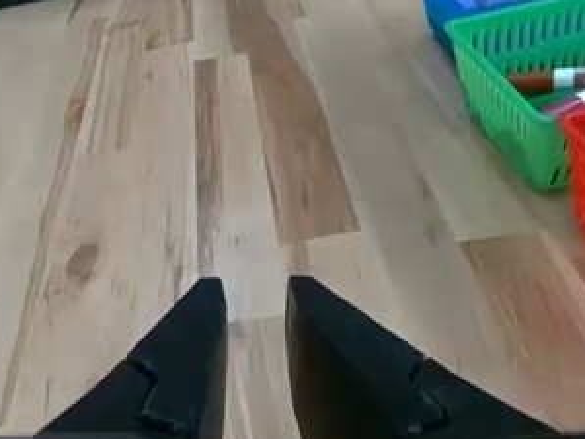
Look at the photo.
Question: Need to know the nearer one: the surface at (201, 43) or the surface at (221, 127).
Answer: the surface at (221, 127)

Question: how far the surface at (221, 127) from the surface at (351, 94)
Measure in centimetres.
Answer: 9.4 cm

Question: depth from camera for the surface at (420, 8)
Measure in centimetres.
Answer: 53.8 cm

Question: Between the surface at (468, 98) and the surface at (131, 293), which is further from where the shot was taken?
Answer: the surface at (468, 98)

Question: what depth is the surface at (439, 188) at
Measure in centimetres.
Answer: 36.5 cm

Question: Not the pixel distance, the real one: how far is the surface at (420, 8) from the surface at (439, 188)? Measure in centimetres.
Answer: 23.5 cm

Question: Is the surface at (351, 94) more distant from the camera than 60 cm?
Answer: no

